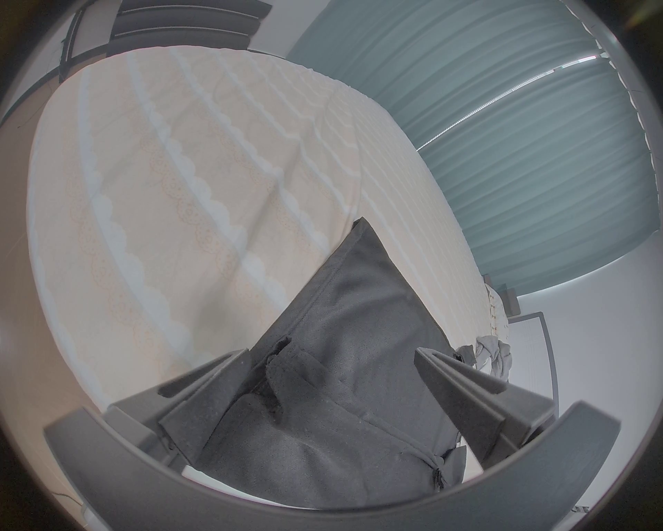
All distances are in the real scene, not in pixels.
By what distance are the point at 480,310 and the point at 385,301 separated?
0.89 meters

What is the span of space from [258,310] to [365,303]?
0.381ft

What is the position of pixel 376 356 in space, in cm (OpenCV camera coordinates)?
(5.1, 10.1, 18.6)

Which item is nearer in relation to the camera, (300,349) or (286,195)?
(300,349)

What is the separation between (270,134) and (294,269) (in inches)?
7.31

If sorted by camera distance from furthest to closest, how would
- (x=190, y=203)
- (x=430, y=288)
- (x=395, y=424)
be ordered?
(x=430, y=288)
(x=395, y=424)
(x=190, y=203)

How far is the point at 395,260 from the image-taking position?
0.29 meters

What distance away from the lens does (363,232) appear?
229 mm

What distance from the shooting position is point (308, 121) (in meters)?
0.26

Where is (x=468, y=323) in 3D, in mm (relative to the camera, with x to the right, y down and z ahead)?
(479, 197, 512)

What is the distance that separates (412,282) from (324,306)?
0.668 ft

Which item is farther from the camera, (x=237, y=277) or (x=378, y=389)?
(x=378, y=389)

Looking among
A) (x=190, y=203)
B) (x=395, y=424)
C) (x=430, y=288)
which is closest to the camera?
(x=190, y=203)

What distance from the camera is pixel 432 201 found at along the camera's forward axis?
651mm

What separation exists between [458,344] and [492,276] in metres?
1.55

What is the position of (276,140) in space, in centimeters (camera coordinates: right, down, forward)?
(-7.1, -16.6, 20.1)

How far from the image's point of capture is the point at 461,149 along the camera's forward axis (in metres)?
1.00

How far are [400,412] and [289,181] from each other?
316 millimetres

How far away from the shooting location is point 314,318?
0.15 meters

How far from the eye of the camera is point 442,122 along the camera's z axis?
37.96 inches

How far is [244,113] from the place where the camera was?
0.18m

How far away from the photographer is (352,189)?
265mm

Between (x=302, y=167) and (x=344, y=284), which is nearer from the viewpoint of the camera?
(x=344, y=284)
